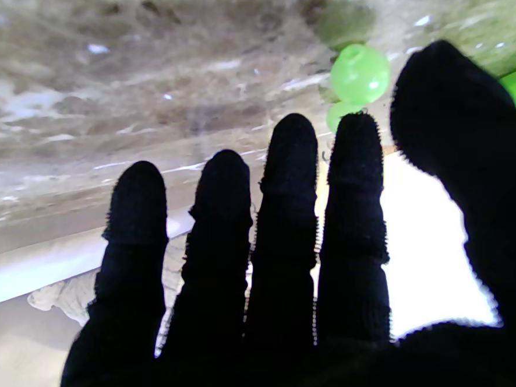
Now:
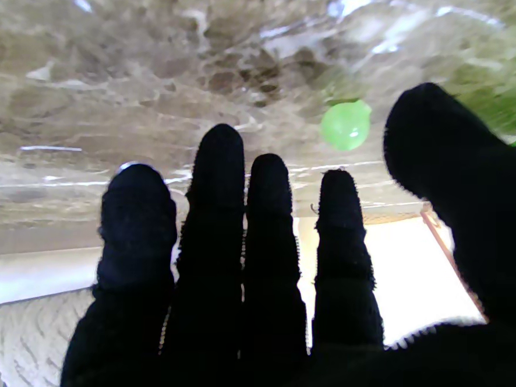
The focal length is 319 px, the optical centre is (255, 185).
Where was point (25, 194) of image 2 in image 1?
[78, 192]
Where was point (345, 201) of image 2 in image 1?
moved
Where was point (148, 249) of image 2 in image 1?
on the gripper
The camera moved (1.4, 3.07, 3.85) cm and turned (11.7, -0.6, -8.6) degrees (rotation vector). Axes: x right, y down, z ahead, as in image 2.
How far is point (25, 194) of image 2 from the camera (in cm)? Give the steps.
Match in image 1: (78, 192)
Lens distortion: small
Corrected for the turn = (78, 192) rotated by (-11.7, 0.6, 8.6) degrees = (75, 231)
Parallax in x = 75 − 25 = 50 px
Pixels from centre = 75 − 255 = -180 px
Depth = (focal length × move right − pixels from centre × move ahead) / parallax = (319 × 1.4 − (-180) × 3.85) / 50 = (446.6 − (-693)) / 50 = 1139.6 / 50 = 22.8 cm
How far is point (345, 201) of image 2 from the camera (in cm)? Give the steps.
Match in image 1: it moved, so can't triangulate
Depth by eye ≈ 11.6 cm
